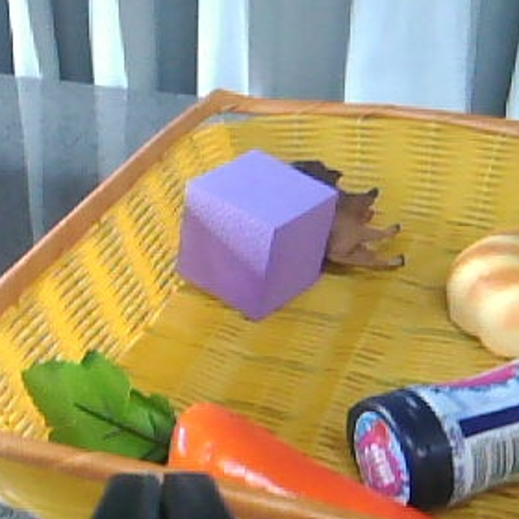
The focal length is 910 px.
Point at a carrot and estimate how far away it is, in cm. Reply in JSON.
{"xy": [215, 442], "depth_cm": 34.4}
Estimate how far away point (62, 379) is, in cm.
35.2
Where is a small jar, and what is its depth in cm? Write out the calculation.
Position in the image: (430, 445)
Opposite edges: (453, 383), (483, 488)
Size in pixels = √((483 − 453)² + (488 − 383)²) = 109 px
Physical size ≈ 4.2 cm
Distance from the camera = focal length × physical size ÷ size in pixels = 910 × 4.2 ÷ 109 = 35.1 cm
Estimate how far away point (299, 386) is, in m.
0.450
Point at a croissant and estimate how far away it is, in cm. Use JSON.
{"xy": [505, 303], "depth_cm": 44.7}
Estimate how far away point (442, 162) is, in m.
0.575
